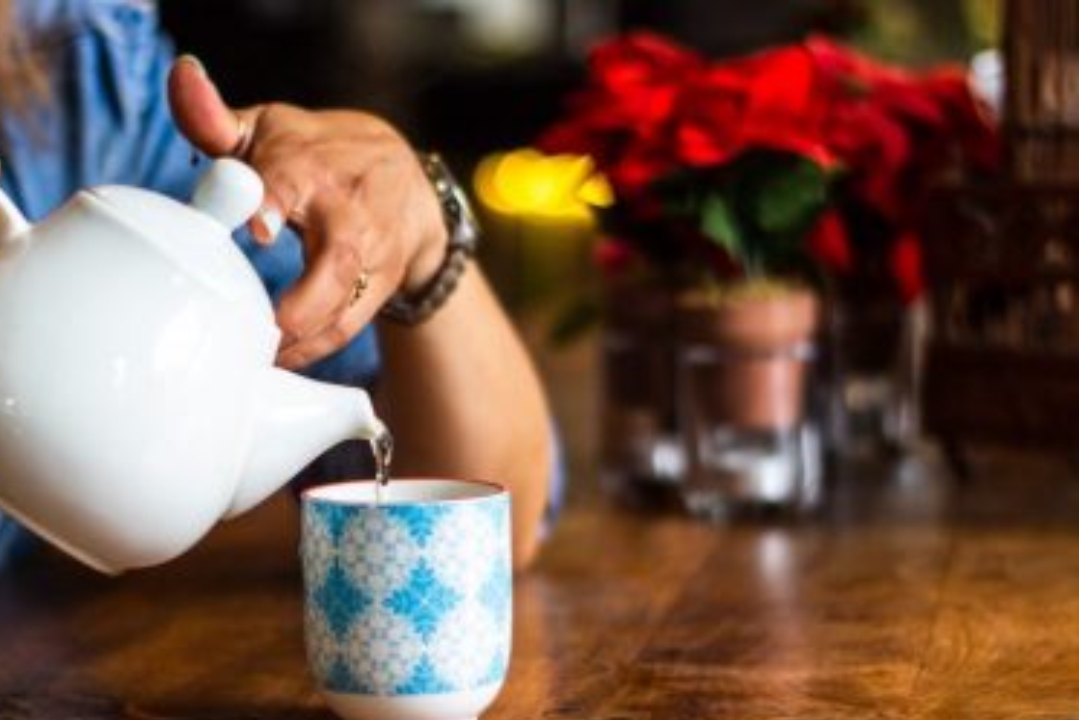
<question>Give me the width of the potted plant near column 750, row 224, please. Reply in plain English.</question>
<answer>I'd estimate 0.25 m.</answer>
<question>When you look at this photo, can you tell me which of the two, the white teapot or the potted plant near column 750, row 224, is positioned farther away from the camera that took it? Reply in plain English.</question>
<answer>The potted plant is deeper.</answer>
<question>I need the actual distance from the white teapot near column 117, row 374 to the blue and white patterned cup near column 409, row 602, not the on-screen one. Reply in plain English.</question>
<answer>It comes to 0.16 m.</answer>
